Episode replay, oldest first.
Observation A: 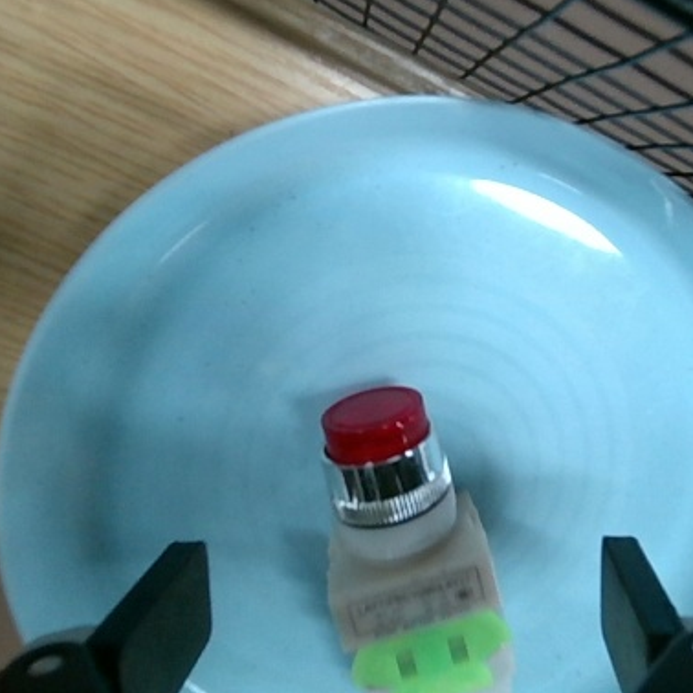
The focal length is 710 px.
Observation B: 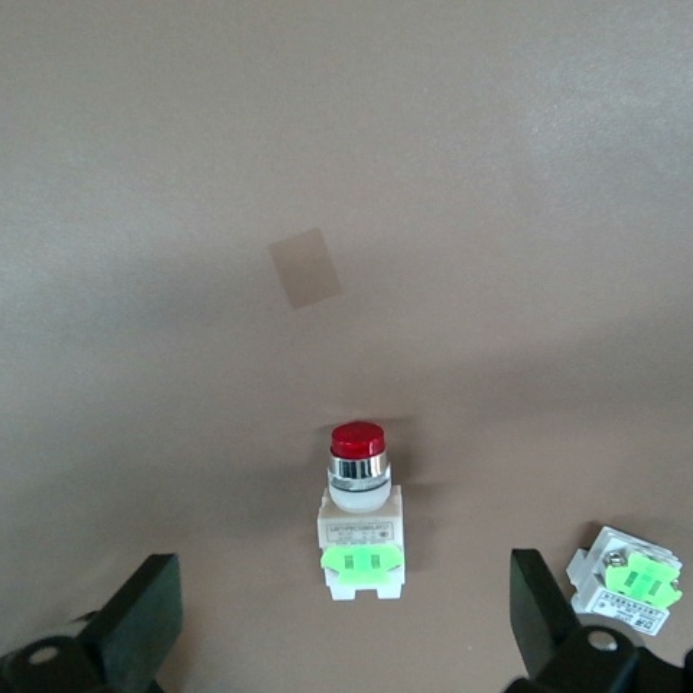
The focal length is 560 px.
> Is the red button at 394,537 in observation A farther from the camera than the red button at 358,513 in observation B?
no
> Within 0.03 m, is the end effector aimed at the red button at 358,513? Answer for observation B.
yes
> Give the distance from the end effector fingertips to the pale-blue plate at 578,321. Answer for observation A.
0.070 m
